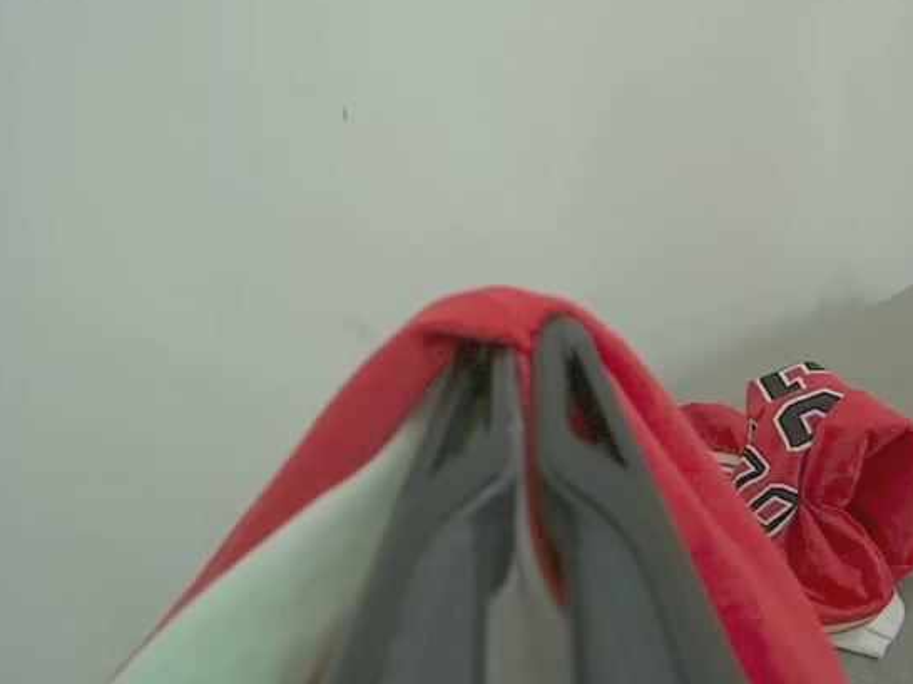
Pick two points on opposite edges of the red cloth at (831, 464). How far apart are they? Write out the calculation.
Real size ≈ 13.9 cm
Opposite edges: (772, 374), (903, 575)
Apparent size = sqrt((903 - 772)^2 + (575 - 374)^2) = 240 px
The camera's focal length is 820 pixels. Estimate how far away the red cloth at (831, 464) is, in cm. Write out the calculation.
Distance from the camera = focal length * real size / apparent size = 820 * 13.9 / 240 = 47.5 cm
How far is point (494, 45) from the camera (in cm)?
64.7
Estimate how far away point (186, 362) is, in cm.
53.2
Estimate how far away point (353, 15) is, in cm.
55.2
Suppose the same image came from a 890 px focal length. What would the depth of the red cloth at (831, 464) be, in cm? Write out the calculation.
Distance from the camera = focal length * real size / apparent size = 890 * 13.9 / 240 = 51.5 cm
